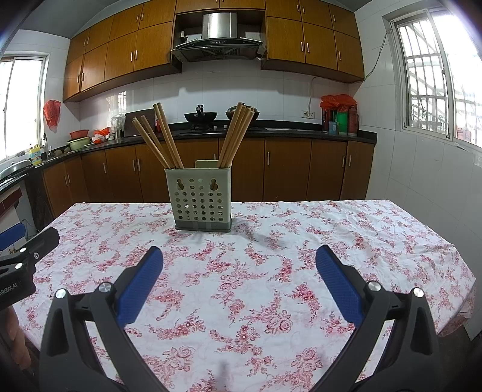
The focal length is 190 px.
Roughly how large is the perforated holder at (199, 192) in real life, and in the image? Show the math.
True span ~ 15.4 cm
Edge pixels: (197, 160), (198, 230)
Apparent span = sqrt((198 - 197)**2 + (230 - 160)**2) = 70 px
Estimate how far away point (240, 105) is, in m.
0.265
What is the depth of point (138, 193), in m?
1.581
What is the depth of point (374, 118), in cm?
140.3
